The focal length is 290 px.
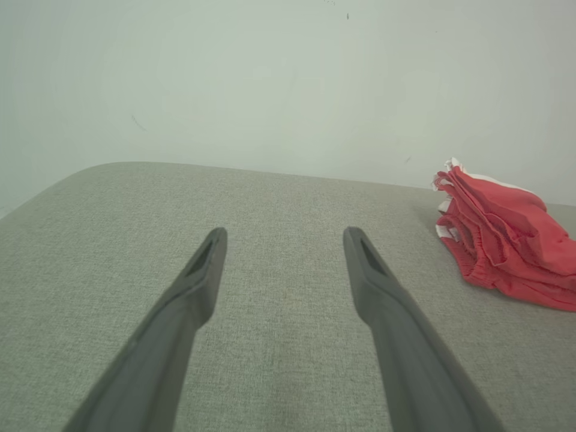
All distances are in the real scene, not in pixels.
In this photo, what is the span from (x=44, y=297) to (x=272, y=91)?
517 millimetres

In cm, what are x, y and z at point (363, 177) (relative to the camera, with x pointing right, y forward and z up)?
(17.5, 67.9, 8.8)

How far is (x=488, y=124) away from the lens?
61.6 cm

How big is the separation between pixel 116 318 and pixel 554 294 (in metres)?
0.371

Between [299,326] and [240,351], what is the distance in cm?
4.8

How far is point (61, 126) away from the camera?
630mm

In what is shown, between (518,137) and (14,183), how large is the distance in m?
1.193

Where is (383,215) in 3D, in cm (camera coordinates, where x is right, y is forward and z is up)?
(12.2, 37.4, 0.1)

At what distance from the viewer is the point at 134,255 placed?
0.269 m

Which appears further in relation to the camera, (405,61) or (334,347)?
(405,61)

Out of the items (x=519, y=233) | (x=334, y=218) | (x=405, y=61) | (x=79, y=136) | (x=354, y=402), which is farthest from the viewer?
(x=79, y=136)

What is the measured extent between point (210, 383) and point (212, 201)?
0.229 meters

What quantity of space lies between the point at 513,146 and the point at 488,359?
605 millimetres

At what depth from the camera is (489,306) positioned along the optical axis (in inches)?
9.96

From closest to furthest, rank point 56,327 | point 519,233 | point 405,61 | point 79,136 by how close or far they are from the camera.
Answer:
point 56,327, point 519,233, point 405,61, point 79,136

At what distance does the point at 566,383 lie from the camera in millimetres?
202

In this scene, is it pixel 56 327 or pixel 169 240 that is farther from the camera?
pixel 169 240

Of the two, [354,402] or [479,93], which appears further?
[479,93]

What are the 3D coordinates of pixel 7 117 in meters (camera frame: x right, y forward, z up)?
(-0.630, 0.620, 0.224)

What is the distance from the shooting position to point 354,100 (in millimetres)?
601

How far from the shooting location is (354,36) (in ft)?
1.802

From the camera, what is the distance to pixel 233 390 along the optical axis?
18.0 cm

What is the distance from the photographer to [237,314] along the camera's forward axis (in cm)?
22.4
